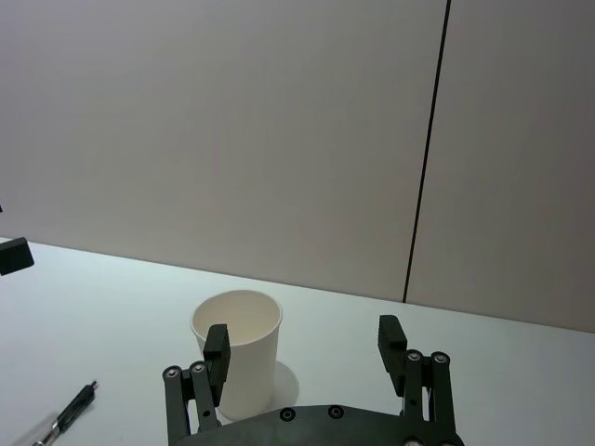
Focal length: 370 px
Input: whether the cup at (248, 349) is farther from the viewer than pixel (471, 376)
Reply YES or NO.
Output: NO.
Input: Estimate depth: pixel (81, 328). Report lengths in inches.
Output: 20 in.
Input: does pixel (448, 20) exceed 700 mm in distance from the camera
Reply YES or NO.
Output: NO.
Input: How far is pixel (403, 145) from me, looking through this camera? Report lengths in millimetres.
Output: 453 mm.
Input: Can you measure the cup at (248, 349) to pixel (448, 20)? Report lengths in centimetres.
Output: 39 cm.
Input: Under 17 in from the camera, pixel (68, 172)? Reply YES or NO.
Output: NO.
